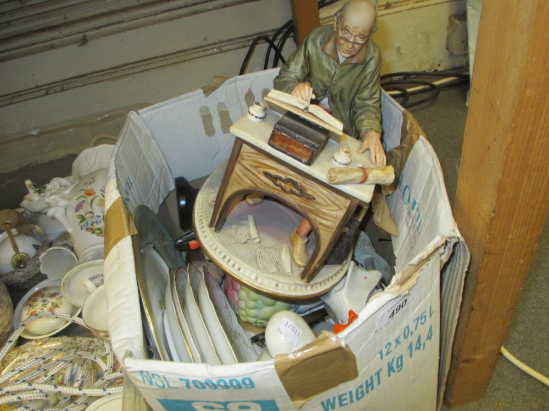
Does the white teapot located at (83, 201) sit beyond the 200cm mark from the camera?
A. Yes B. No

B

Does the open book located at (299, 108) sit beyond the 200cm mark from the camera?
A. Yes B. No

B

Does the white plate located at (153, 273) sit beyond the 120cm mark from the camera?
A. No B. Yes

A

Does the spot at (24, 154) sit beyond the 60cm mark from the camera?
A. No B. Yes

B

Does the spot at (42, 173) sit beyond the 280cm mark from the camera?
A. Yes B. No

B

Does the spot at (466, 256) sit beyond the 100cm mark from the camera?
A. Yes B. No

B

